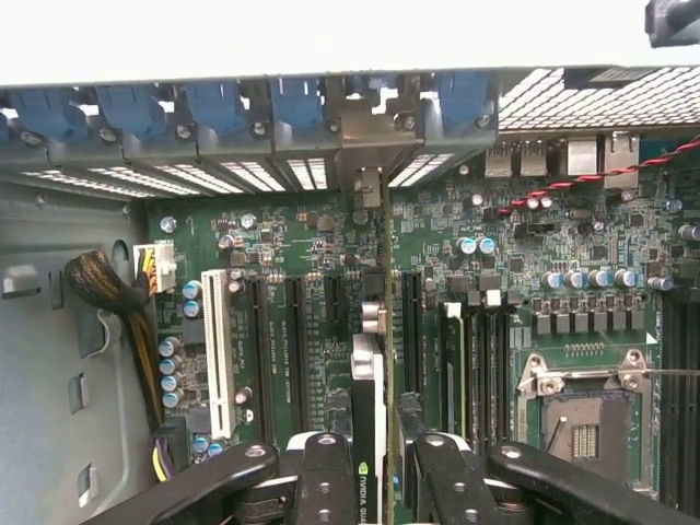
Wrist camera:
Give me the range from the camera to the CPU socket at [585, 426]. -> Looks like 0.237 meters.
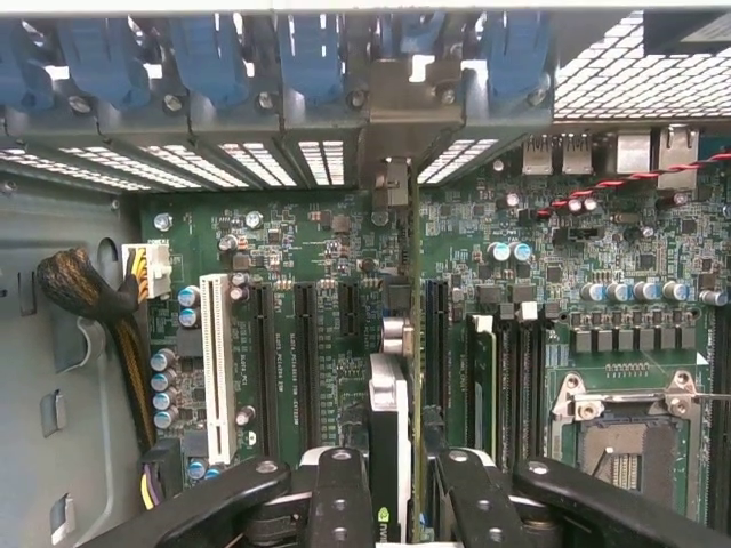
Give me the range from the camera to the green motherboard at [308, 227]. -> Looks like 0.210 meters.
